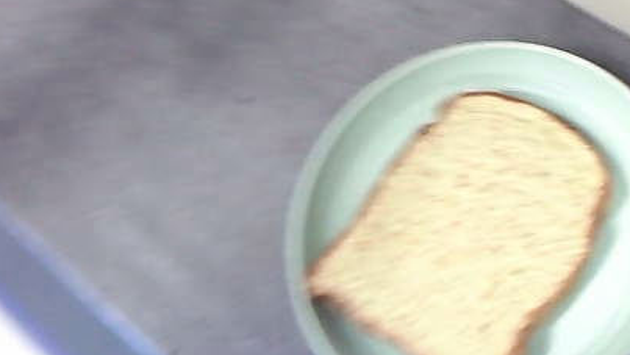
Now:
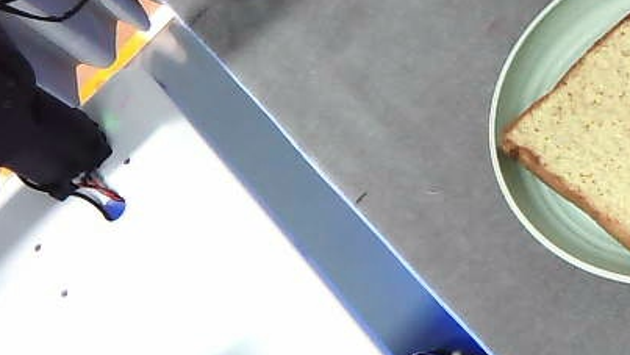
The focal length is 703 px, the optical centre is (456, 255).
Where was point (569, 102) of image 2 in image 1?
[373, 235]
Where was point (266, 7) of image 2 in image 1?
[37, 142]
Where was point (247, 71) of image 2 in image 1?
[30, 217]
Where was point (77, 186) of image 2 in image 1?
out of view
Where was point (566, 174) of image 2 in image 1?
[379, 319]
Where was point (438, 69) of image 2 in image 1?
[235, 198]
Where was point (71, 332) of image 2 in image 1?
out of view
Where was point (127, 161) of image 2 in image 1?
out of view
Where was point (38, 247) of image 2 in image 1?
out of view
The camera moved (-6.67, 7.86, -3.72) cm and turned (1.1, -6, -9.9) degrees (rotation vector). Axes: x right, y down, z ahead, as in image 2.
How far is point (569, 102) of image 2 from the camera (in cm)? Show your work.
In image 1: (373, 235)
Lens distortion: small
Corrected for the turn = (373, 235) rotated by (-1.1, 6, 9.9) degrees = (450, 241)
Shift in y = 241 - 102 = 139 px
Pixels from centre = 241 - 255 = -14 px
Depth = (focal length × move down - pixels from centre × move ahead) / shift = (703 × 7.86 - (-14) × (-3.72)) / 139 = (5525.58 - 52.08) / 139 = 5473.5 / 139 = 39.4 cm
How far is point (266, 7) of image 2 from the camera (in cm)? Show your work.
In image 1: (37, 142)
Lens distortion: small
Corrected for the turn = (37, 142) rotated by (-1.1, 6, 9.9) degrees = (155, 101)
Shift in x = 155 - 266 = -111 px
Pixels from centre = 155 - 456 = -301 px
Depth = (focal length × move right - pixels from centre × move ahead) / shift = (703 × (-6.67) - (-301) × (-3.72)) / (-111) = (-4689.01 - 1119.72) / (-111) = -5808.73 / (-111) = 52.3 cm
